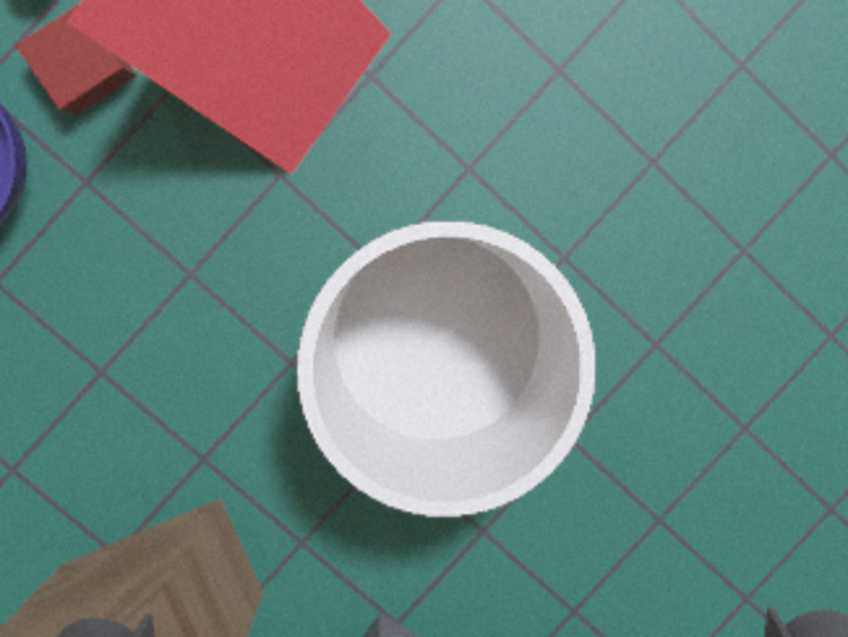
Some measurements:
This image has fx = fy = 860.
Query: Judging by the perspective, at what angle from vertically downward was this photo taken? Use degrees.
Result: 7
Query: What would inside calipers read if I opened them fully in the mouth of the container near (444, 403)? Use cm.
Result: 8.4
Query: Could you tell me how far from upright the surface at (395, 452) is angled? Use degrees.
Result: 1
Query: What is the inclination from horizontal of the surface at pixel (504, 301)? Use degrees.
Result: 0
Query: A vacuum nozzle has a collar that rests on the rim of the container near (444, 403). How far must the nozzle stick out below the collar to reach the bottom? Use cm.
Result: 7.4
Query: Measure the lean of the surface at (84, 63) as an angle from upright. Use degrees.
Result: 90
